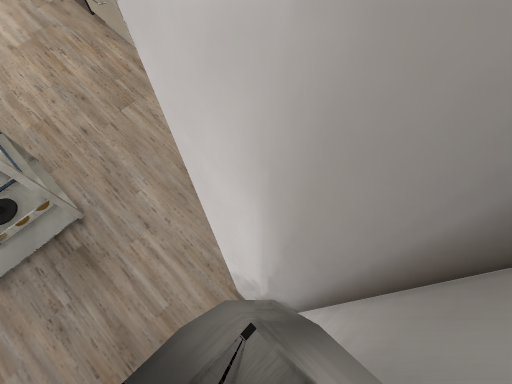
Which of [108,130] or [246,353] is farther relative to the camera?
[108,130]

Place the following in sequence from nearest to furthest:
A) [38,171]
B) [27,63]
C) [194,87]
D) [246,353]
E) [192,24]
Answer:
[192,24]
[194,87]
[246,353]
[38,171]
[27,63]

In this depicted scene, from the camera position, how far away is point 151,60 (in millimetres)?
185

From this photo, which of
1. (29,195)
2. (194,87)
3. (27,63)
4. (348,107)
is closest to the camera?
(348,107)

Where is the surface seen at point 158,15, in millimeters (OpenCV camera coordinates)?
(-46, -84, 138)

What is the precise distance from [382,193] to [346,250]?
0.068m

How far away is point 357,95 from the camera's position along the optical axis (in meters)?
0.085

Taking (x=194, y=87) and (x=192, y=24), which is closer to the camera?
(x=192, y=24)

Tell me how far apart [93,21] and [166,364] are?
10.841 ft

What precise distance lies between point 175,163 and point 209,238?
1.941ft

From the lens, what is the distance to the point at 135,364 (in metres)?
1.512

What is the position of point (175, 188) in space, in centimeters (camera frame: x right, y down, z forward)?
(-53.3, -2.3, 192.7)

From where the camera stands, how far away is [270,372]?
26.8 cm

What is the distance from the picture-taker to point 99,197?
189.2cm

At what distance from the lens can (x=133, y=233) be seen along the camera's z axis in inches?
70.77

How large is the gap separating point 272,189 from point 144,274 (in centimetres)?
172.0

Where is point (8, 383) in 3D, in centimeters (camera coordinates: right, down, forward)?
(-125.0, 96.7, 147.0)

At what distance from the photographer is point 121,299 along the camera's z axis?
1640 millimetres

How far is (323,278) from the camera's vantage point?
23.8 cm

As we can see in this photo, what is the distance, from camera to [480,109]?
0.063 metres

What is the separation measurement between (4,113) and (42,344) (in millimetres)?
1685

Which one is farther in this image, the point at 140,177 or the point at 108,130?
the point at 108,130

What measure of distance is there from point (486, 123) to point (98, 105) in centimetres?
255.1
